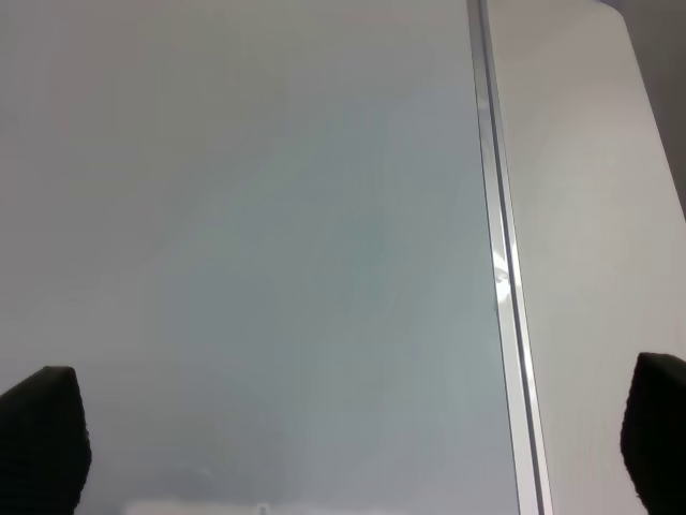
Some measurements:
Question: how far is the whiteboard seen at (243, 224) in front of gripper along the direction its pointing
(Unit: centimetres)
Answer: 32.4

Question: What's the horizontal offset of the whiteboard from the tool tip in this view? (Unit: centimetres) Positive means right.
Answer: -6.2

